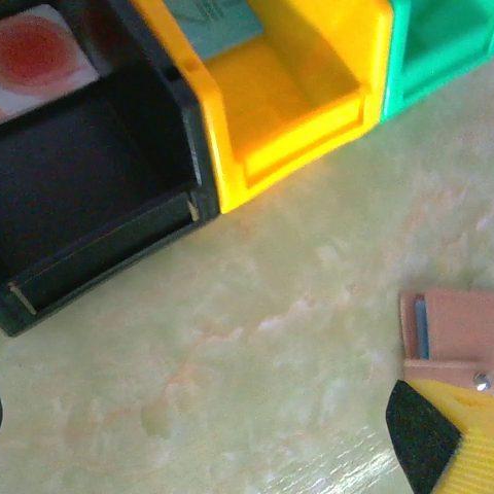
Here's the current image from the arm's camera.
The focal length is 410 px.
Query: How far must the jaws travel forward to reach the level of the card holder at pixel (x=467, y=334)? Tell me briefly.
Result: About 4.6in, forward only.
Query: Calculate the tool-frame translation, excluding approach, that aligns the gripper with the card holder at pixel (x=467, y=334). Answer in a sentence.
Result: The sideways and vertical offset from the gripper's axis to the card holder at pixel (x=467, y=334) is 6.4in right and 3.5in down.
